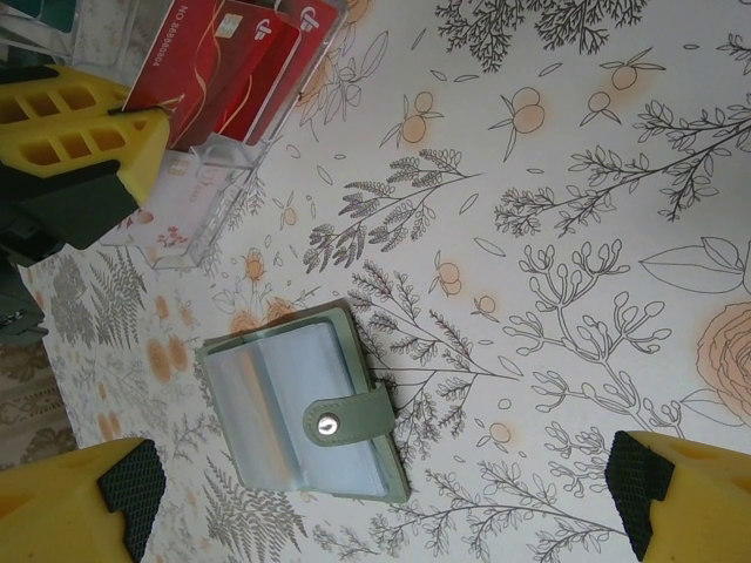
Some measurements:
The horizontal offset in the image from the tool tip to the red credit card at <212, 43> is 0.066m left.
The card holder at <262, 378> has a depth from the camera of 0.270m.
Only counting the approach direction, the red credit card at <212, 43> is forward of the fingertip plane by 0.135m.
Measured left/right from the fingertips, the card holder sits 0.069m left.
